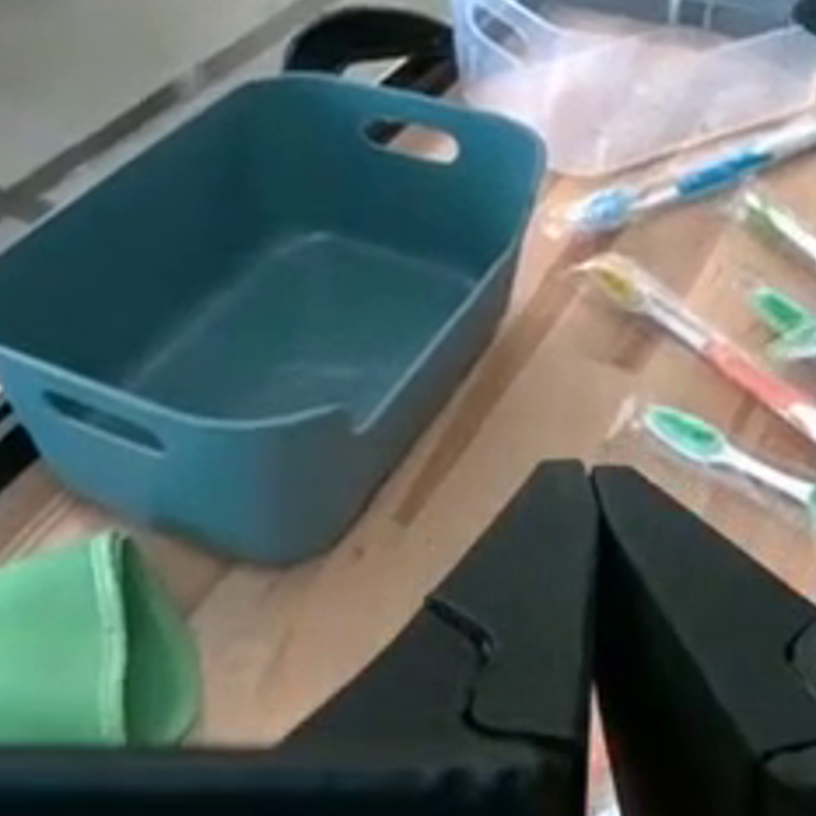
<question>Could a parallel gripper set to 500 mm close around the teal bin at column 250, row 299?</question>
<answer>yes</answer>
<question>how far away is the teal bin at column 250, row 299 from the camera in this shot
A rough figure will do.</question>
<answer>It's 0.49 m away.</answer>
